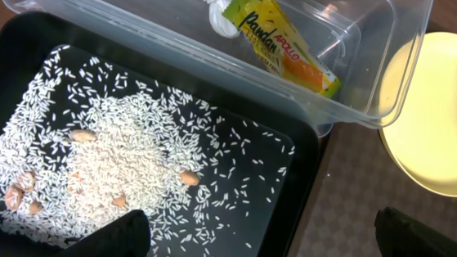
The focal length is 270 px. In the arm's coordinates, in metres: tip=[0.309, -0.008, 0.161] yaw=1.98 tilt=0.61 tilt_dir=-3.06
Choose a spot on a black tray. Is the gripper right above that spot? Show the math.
Black tray: at (36, 31)
Going straight down, the gripper lands at: (221, 183)
Error right in the picture ≈ -0.158 m
Error up in the picture ≈ 0.126 m
Picture right, in the arm's axes = (cos(yaw), sin(yaw)) = (cos(1.98), sin(1.98)) = (-0.398, 0.917)
Picture up, in the arm's axes = (-sin(yaw), cos(yaw)) = (-0.917, -0.398)
Move = error right × picture right + error up × picture up = -0.158 × (-0.398, 0.917) + 0.126 × (-0.917, -0.398) = (-0.053, -0.195) m
New position = tip + move = (0.309, -0.008) + (-0.053, -0.195) = (0.256, -0.203) m
Distance to move = √((-0.053)² + (-0.195)²) = 0.202 m
Lined up (within 0.02 m)? 0.202 ≥ 0.02, so no
